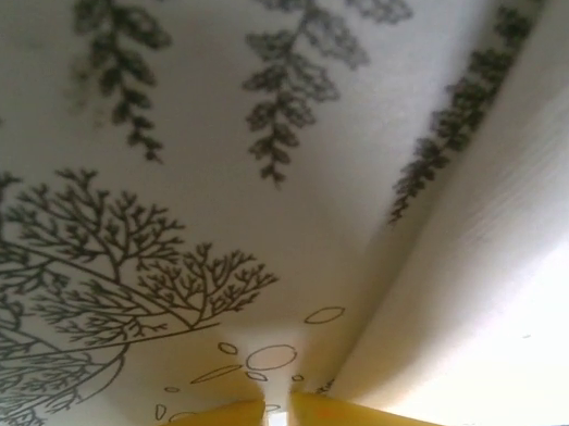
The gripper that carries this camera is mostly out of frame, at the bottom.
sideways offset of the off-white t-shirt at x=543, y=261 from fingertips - Right: 38 mm
